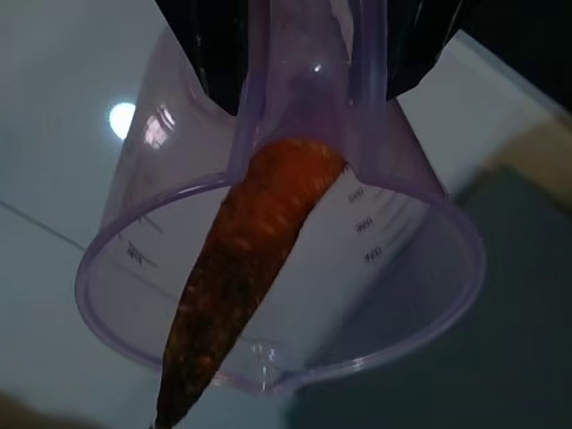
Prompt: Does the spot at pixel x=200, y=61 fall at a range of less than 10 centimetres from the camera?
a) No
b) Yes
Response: b

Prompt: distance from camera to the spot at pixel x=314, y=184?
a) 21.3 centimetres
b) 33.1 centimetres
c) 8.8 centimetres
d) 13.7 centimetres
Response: c

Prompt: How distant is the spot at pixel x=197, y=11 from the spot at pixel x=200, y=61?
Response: 0.9 centimetres

